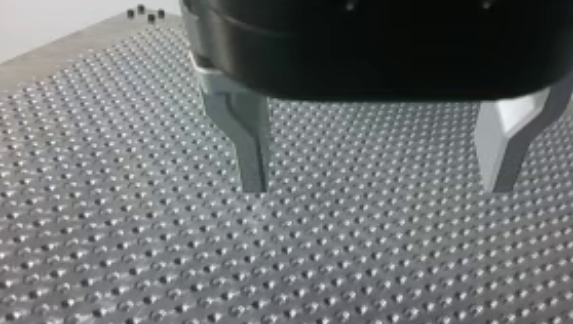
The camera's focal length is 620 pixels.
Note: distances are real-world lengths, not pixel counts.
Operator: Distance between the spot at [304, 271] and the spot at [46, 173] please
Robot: approximately 21.6 centimeters
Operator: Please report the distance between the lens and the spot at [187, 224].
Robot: approximately 44.4 centimeters
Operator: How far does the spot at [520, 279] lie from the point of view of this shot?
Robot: approximately 42.7 centimeters
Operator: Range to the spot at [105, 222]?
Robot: approximately 43.8 centimeters
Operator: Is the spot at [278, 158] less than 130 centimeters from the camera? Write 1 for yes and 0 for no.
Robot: 1
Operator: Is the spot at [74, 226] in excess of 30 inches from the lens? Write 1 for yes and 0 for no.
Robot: 0
